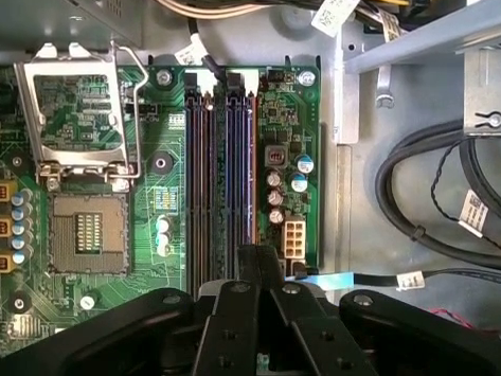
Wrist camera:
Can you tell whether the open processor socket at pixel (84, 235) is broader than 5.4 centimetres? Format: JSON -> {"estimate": false}
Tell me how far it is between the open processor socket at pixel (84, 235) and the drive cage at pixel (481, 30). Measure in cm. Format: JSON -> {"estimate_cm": 19.5}
